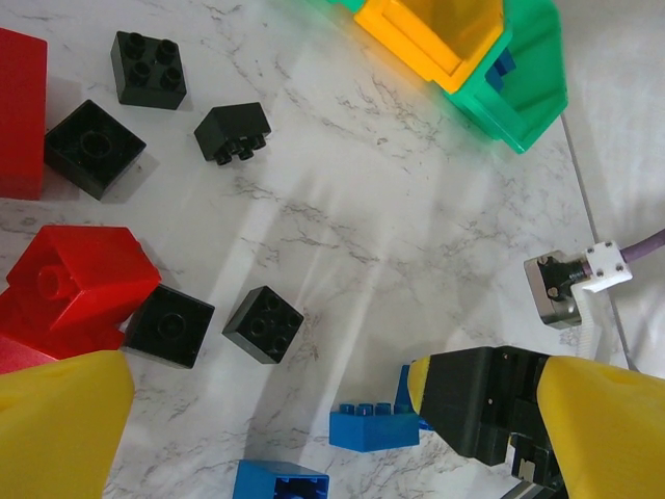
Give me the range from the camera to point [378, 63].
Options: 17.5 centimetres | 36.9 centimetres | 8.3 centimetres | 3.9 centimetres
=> 36.9 centimetres
